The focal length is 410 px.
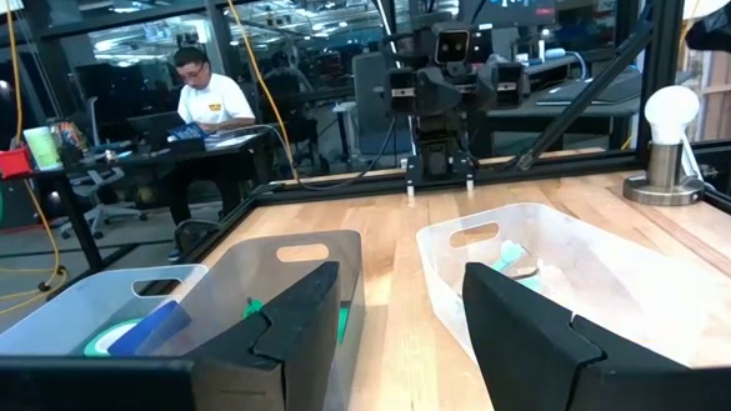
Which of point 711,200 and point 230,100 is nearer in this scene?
point 711,200

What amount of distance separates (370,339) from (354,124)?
9.260 feet

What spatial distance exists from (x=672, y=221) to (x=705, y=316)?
0.682 ft

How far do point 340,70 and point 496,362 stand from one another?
11.772 feet

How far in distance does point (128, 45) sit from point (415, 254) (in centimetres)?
391.9

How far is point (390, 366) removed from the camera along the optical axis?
1.136ft

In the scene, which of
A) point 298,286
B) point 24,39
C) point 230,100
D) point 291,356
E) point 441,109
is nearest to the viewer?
point 291,356

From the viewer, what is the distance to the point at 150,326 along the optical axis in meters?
0.320

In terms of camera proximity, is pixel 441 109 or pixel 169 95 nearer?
pixel 441 109

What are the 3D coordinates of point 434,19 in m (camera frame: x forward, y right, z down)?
(0.590, 0.100, -0.271)

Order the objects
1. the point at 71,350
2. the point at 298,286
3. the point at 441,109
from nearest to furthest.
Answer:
the point at 298,286
the point at 71,350
the point at 441,109

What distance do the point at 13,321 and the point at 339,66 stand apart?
2837mm

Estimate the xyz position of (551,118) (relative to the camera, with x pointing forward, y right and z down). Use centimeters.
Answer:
(98.7, 45.5, -21.4)

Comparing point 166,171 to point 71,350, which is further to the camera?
point 166,171

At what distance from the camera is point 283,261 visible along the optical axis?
440mm

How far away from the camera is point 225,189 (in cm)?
233.2

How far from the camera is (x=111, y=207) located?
360.2 centimetres

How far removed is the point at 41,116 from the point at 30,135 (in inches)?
72.09

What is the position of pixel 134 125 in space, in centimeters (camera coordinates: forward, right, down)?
(226.7, -130.6, -45.2)

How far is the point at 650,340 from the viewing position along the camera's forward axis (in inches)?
13.11

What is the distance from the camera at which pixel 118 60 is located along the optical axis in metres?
3.497

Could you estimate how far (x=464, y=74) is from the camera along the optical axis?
0.562m

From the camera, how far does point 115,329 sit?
1.347 ft
